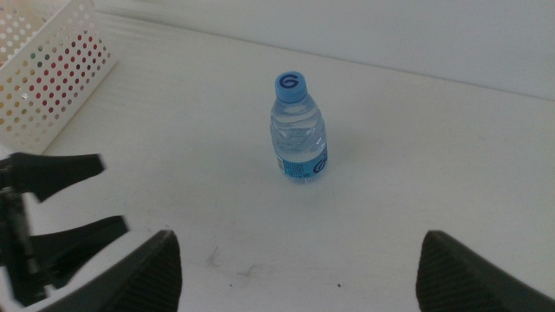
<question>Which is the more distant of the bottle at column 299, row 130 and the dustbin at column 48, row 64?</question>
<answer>the dustbin</answer>
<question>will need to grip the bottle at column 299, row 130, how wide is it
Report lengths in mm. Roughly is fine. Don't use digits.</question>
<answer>fifty-nine millimetres</answer>
